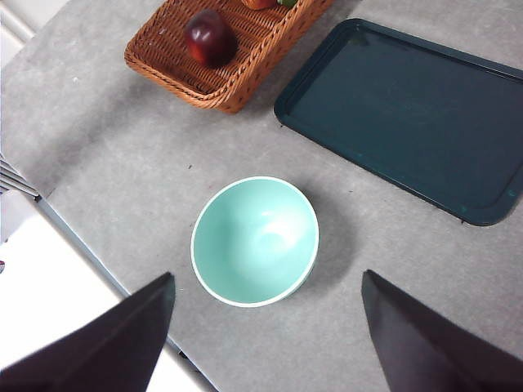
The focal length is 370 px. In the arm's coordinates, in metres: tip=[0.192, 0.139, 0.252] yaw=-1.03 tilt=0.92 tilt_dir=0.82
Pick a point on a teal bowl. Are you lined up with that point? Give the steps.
Teal bowl: pixel (255, 241)
Going straight down, the gripper lands at: (358, 352)
Offset right in the picture ≈ -0.091 m
Offset up in the picture ≈ 0.106 m
Picture right, in the arm's axes = (cos(yaw), sin(yaw)) = (cos(-1.03), sin(-1.03)) = (0.515, -0.857)
Picture up, in the arm's axes = (-sin(yaw), cos(yaw)) = (0.857, 0.515)
Move = offset right * picture right + offset up * picture up = -0.091 * (0.515, -0.857) + 0.106 * (0.857, 0.515) = (0.044, 0.133) m
New position = tip + move = (0.192, 0.139) + (0.044, 0.133) = (0.236, 0.272) m
Length of the move = sqrt(0.044^2 + 0.133^2) = 0.140 m
Lined up (within 0.02 m)? 0.140 >= 0.02, so no
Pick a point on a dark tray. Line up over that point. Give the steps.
Dark tray: pixel (426, 113)
Going straight down, the gripper lands at: (358, 352)
Offset right in the picture ≈ 0.094 m
Offset up in the picture ≈ 0.222 m
Picture right, in the arm's axes = (cos(yaw), sin(yaw)) = (cos(-1.03), sin(-1.03)) = (0.515, -0.857)
Picture up, in the arm's axes = (-sin(yaw), cos(yaw)) = (0.857, 0.515)
Move = offset right * picture right + offset up * picture up = 0.094 * (0.515, -0.857) + 0.222 * (0.857, 0.515) = (0.239, 0.034) m
New position = tip + move = (0.192, 0.139) + (0.239, 0.034) = (0.431, 0.173) m
Length of the move = sqrt(0.239^2 + 0.034^2) = 0.241 m
Lined up to begin with (within 0.02 m)? 0.241 >= 0.02, so no
